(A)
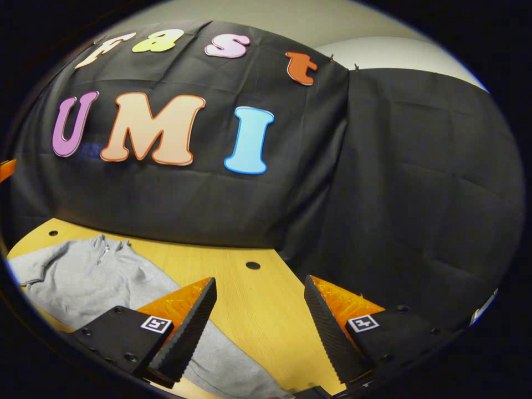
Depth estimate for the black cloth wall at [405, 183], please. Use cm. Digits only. 53.5
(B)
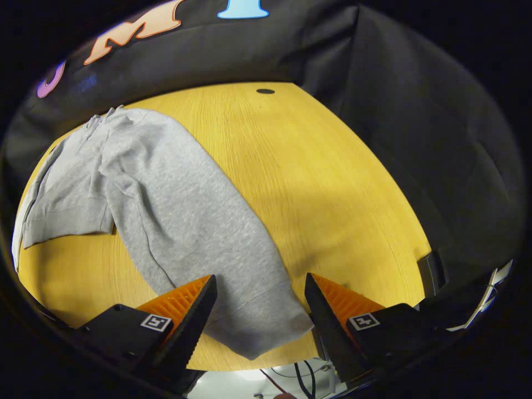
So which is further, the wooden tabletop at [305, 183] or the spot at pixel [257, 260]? wooden tabletop at [305, 183]
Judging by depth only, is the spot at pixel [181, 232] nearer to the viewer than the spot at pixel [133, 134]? yes
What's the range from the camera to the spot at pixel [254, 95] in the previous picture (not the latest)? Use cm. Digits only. 63.4
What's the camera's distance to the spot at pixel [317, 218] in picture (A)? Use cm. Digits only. 85.0
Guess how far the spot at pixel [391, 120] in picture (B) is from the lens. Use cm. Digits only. 45.8
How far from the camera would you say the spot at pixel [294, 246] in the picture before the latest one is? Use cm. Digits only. 81.8
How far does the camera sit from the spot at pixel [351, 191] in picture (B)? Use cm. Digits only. 22.9
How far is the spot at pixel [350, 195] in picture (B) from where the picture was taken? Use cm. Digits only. 22.4
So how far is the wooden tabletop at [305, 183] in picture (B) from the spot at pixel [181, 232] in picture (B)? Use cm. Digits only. 16.6
